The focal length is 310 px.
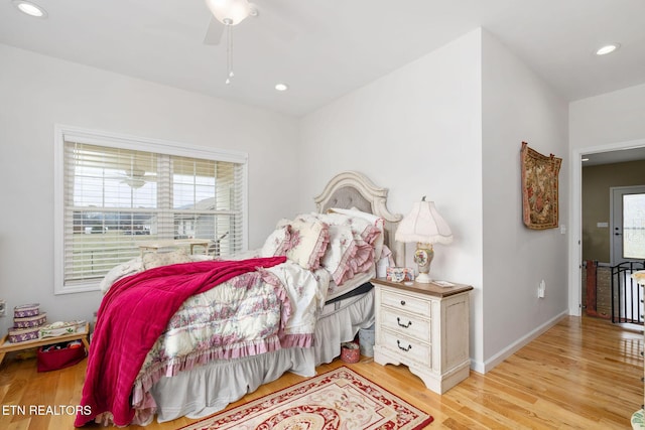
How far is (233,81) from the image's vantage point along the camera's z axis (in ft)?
11.0

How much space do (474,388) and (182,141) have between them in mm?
3691

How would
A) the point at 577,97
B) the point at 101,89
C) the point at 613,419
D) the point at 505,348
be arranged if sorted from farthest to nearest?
the point at 577,97 > the point at 101,89 > the point at 505,348 > the point at 613,419

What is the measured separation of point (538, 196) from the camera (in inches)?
120

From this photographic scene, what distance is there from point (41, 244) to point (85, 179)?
0.71 meters

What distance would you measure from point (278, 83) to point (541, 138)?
2.88 metres

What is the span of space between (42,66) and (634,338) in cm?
620

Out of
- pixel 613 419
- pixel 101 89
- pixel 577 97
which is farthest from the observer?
pixel 577 97

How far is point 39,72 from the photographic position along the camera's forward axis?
2840 millimetres

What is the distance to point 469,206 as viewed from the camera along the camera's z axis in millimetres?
2482

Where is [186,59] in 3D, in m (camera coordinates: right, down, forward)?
(-1.29, -1.48, 2.93)

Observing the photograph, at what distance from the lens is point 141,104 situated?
3.33 meters

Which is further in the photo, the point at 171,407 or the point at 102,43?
the point at 102,43

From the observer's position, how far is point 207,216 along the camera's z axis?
12.7 feet

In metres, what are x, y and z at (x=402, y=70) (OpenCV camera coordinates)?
(0.80, -1.43, 3.06)

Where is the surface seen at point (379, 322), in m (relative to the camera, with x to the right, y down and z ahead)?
(0.47, 0.89, 2.54)

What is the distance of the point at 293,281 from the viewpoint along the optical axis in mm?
2293

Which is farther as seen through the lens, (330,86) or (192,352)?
(330,86)

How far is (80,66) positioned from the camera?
3.01 meters

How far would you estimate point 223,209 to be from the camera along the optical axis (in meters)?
4.01

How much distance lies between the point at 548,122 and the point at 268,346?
367cm

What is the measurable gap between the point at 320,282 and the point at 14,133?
9.90 ft
